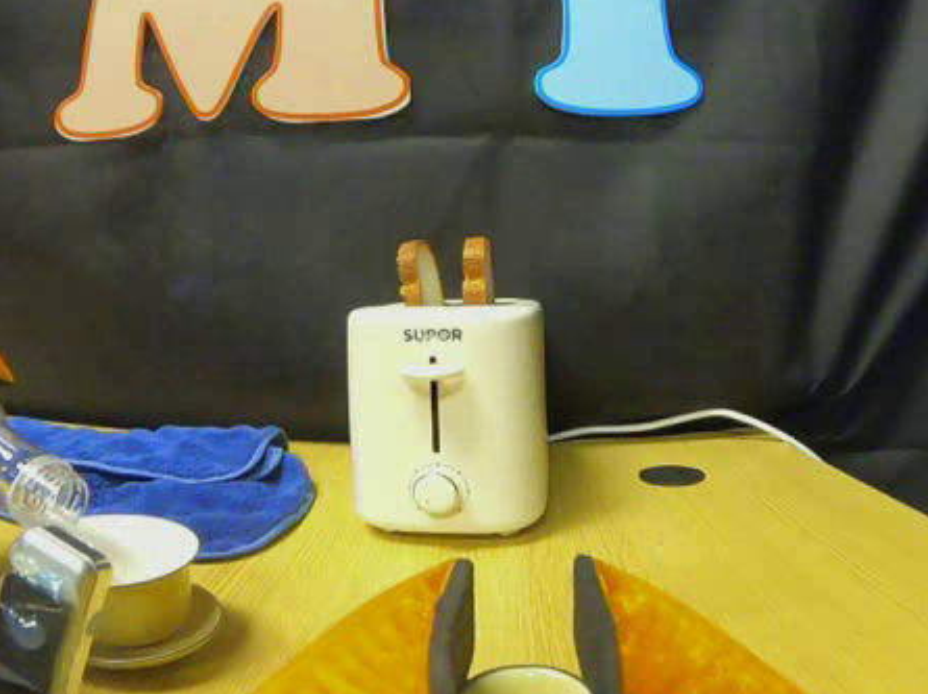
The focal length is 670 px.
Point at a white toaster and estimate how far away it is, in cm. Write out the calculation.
Location: (441, 359)
Endpoints: (348, 422), (544, 415)
Size in pixels = √((544 − 348)² + (422 − 415)²) = 196 px
Physical size ≈ 13.4 cm
Distance from the camera = focal length × physical size / size in pixels = 670 × 13.4 / 196 = 45.8 cm
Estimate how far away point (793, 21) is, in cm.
64.8
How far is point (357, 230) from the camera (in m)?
0.650
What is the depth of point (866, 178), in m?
0.649
